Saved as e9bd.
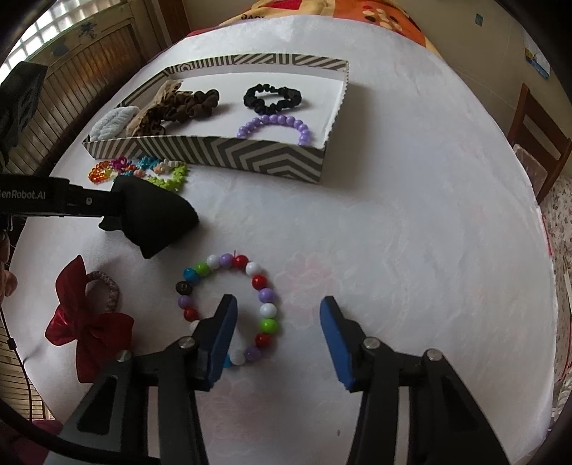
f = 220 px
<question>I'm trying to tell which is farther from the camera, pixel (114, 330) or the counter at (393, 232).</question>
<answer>counter at (393, 232)</answer>
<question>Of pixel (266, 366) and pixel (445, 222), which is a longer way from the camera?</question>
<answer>pixel (445, 222)</answer>
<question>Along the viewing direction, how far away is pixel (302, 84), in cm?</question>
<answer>24.0</answer>
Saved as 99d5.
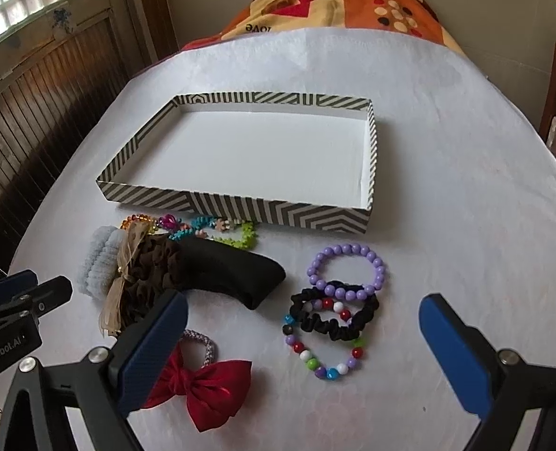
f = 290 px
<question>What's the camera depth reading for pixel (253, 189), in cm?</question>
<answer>33.5</answer>
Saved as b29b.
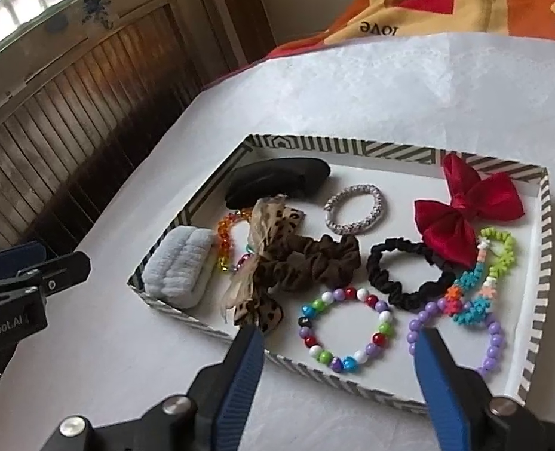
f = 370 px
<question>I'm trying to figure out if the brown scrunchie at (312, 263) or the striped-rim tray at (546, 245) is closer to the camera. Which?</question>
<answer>striped-rim tray</answer>
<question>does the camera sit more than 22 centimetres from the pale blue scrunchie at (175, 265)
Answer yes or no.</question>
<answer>Yes</answer>
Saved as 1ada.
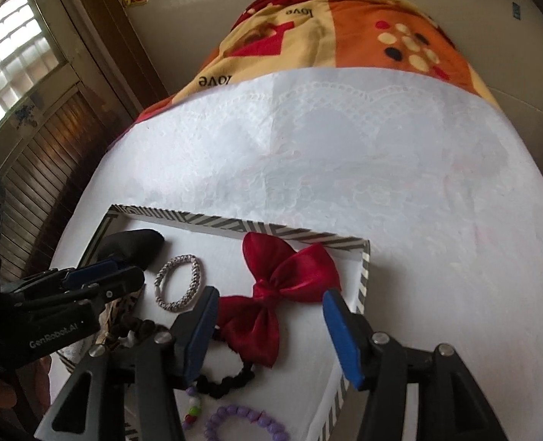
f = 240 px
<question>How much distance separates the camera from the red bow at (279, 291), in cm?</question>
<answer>17.6</answer>
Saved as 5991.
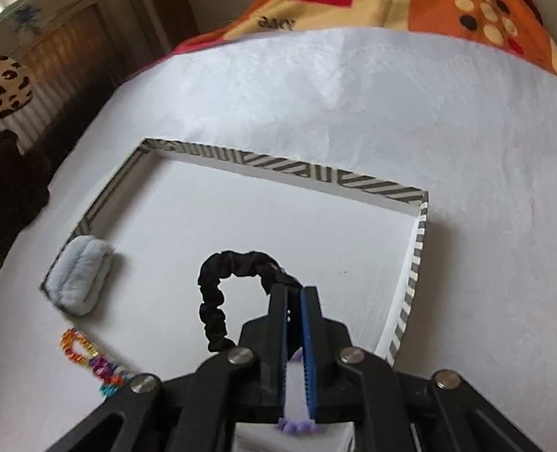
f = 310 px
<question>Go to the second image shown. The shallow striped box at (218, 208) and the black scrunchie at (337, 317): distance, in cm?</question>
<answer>15.5</answer>
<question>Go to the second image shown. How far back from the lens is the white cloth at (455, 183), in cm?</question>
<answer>31.1</answer>
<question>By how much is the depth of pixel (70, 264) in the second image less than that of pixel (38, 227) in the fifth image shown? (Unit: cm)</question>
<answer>6.4</answer>
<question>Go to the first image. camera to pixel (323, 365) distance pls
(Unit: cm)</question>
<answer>11.2</answer>
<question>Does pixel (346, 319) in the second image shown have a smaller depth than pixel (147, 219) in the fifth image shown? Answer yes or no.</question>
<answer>Yes</answer>
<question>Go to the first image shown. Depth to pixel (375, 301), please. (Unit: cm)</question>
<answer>12.5</answer>
